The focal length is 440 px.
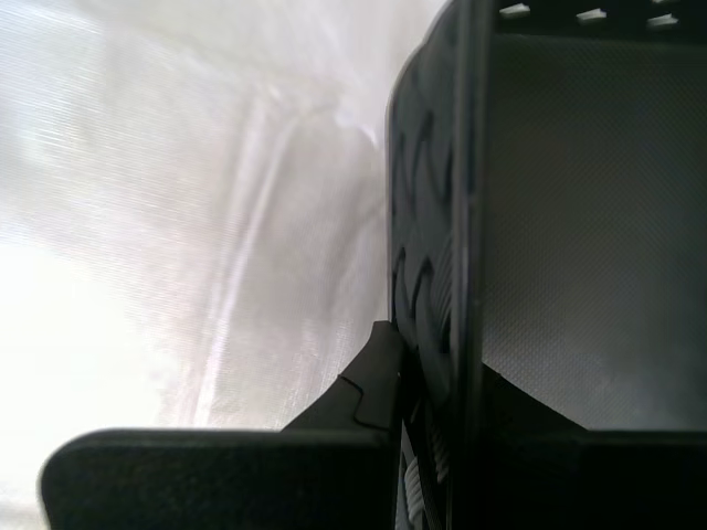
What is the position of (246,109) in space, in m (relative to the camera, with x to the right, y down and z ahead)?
(-0.045, -0.061, 0.167)

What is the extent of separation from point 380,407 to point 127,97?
164mm

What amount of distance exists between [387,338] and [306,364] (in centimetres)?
8.8

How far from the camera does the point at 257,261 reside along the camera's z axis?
169mm

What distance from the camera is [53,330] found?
163 millimetres

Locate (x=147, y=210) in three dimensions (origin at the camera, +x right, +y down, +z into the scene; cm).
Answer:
(-8.4, -2.3, 16.9)

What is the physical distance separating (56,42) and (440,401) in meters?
0.188

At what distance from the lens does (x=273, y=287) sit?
0.169 meters

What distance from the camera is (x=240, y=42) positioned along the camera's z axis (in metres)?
0.162

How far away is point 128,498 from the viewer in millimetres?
35

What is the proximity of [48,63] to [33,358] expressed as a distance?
0.111 m

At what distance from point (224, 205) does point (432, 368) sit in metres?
0.123

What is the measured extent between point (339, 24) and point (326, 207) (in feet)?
0.234

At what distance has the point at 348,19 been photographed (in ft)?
0.552

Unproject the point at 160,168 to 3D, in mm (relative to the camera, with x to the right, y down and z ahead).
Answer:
(-79, -40, 169)

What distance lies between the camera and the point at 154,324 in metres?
0.168

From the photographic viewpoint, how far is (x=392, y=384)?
0.070 meters

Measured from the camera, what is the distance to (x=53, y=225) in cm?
16.4
